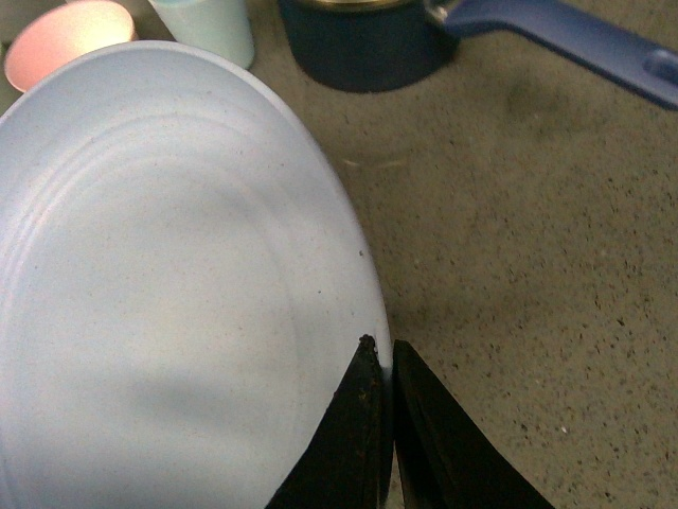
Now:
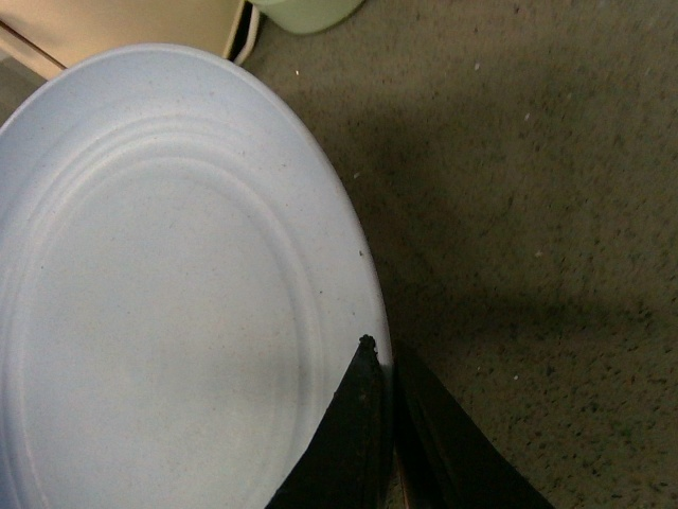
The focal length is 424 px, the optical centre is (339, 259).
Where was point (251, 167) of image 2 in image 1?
moved
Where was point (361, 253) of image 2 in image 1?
moved
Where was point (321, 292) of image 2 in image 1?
moved
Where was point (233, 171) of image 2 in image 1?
moved
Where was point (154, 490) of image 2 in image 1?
out of view
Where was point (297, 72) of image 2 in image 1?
out of view
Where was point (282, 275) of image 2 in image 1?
moved
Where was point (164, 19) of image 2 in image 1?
out of view
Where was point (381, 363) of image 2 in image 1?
on the gripper
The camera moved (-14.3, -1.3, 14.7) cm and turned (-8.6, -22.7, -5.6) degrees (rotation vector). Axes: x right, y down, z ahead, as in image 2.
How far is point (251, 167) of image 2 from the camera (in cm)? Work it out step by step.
Same point in image 1: it moved, so can't triangulate
Depth by eye ~ 14.1 cm
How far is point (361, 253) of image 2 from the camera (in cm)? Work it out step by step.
Same point in image 1: it moved, so can't triangulate
Depth by eye ~ 9.6 cm
